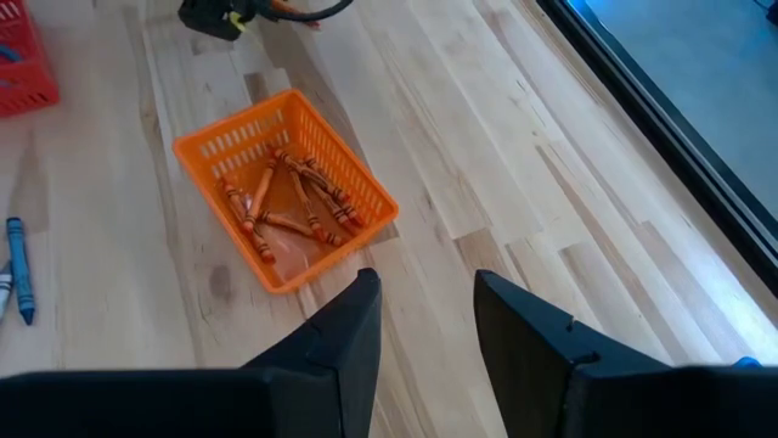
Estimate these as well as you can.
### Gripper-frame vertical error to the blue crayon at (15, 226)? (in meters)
Down by 0.059 meters.

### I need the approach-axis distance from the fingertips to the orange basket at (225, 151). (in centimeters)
~23.8 centimeters.

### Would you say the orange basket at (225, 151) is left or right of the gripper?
Left.

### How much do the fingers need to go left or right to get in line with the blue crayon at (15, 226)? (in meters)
Left by 0.313 meters.

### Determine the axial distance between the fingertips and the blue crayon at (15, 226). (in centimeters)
~19.0 centimeters.

